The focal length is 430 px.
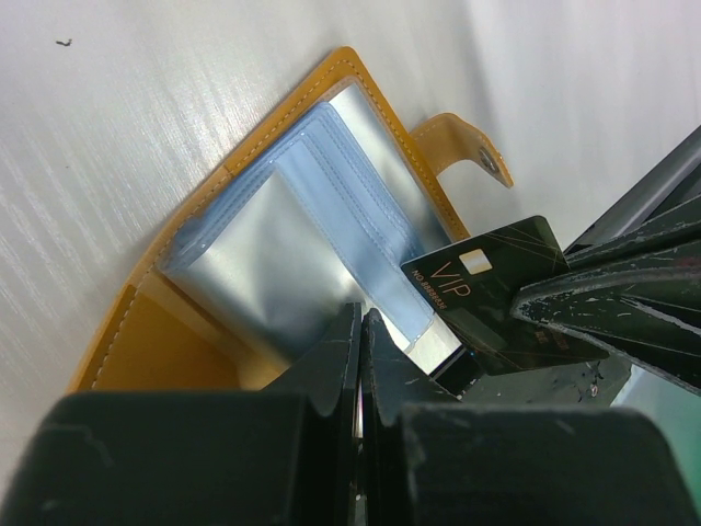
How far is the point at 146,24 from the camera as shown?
106 mm

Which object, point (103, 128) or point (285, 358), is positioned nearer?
point (103, 128)

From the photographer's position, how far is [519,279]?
6.08 inches

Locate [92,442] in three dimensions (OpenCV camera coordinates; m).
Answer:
(-0.020, 0.013, 0.032)

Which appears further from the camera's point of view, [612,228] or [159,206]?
[612,228]

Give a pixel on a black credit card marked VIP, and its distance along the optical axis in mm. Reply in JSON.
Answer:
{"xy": [493, 279], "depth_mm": 157}

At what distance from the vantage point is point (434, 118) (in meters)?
0.163

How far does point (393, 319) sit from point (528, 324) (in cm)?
5.5

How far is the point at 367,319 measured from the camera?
12.8 cm

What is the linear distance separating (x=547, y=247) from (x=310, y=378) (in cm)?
9.7

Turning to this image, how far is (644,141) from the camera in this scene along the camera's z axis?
284 mm

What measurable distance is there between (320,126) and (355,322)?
61 mm

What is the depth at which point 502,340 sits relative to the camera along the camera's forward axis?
0.587 feet

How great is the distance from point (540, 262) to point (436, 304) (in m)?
0.043

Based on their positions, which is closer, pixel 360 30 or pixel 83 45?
pixel 83 45

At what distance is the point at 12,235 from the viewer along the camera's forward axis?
3.83 inches

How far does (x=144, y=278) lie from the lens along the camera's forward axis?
4.23 inches

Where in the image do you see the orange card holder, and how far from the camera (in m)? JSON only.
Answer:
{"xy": [164, 329], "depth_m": 0.108}

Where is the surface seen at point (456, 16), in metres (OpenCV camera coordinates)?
(0.039, -0.097, 0.167)
